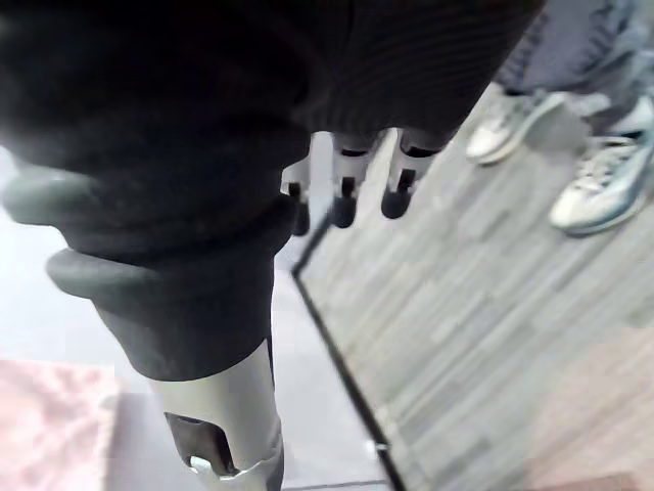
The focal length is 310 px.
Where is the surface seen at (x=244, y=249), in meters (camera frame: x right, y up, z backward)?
(-0.015, 0.002, -0.062)

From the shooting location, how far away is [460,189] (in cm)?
87.3

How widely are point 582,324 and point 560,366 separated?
0.288 ft

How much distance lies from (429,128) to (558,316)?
27.19 inches

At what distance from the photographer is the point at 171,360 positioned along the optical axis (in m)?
0.068

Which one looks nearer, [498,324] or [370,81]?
[370,81]

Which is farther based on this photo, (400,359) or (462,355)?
(400,359)

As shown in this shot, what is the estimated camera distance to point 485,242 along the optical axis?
76.6 centimetres

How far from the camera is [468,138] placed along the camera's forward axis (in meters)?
0.899

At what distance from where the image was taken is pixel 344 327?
1143mm

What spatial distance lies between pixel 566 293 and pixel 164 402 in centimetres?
73.9

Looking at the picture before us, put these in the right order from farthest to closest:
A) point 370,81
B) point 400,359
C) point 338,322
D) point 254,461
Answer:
point 338,322
point 400,359
point 254,461
point 370,81

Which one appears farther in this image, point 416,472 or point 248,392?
point 416,472

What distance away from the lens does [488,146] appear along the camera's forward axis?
833 millimetres

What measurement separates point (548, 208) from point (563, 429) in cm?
43.3

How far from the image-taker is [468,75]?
0.067 m

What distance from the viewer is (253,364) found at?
0.076 m

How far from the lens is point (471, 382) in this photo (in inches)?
27.96

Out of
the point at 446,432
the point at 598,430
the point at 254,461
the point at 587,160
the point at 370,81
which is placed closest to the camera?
the point at 370,81

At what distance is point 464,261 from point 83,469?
85.9 centimetres

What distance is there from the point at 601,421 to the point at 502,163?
58.1 cm

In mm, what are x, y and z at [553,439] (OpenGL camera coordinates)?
(424, -331, -561)

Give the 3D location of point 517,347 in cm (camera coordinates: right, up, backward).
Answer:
(41.3, -18.8, -65.0)
